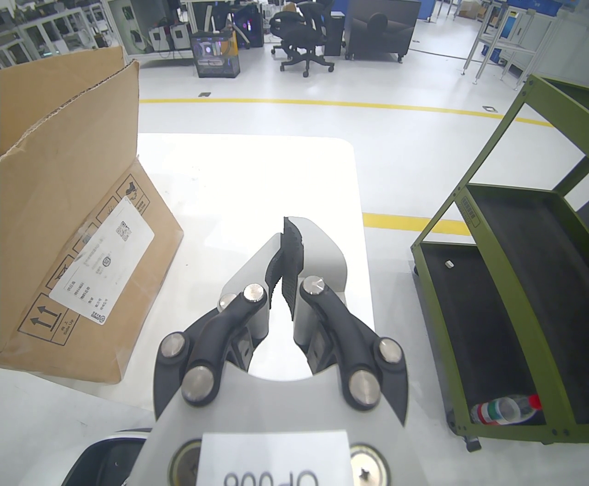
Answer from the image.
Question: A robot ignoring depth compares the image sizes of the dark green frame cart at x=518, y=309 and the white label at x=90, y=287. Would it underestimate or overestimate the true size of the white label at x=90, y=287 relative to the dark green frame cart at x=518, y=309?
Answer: overestimate

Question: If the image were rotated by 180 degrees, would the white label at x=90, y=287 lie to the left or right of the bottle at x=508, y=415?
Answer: right

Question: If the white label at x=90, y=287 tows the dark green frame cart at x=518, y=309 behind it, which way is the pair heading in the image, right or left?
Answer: left

